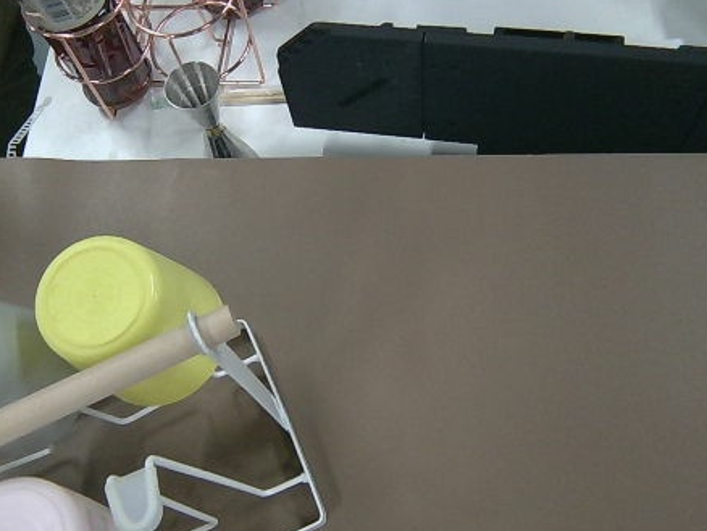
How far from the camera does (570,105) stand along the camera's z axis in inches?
20.31

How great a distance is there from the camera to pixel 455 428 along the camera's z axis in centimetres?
43.8

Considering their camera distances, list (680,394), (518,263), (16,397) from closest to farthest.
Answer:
1. (16,397)
2. (680,394)
3. (518,263)

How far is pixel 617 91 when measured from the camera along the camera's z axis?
49.3cm

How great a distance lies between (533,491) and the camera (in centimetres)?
42.2

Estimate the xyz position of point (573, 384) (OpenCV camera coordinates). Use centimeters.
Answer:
(12.8, 7.0, 44.2)

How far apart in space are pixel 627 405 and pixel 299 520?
0.198 metres

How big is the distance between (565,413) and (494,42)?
0.233 meters

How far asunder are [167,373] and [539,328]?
0.744 feet

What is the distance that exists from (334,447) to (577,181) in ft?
0.752

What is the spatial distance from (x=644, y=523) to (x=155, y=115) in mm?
496

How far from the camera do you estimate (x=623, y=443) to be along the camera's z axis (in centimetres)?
42.7

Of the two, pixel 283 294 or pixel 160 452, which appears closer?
pixel 160 452

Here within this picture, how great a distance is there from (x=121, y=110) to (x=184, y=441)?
0.340 metres

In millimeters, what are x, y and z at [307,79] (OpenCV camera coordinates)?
(-33, -135, 545)

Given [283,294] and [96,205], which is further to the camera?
[96,205]

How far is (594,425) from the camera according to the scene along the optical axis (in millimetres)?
432

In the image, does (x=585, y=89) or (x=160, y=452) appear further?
(x=585, y=89)

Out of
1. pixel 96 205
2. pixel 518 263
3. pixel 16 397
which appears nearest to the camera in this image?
pixel 16 397

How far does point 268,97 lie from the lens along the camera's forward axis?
25.66 inches

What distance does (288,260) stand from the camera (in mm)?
488

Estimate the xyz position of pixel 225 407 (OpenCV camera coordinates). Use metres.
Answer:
(-0.078, 0.086, 0.454)

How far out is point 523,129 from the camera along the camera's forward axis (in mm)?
551
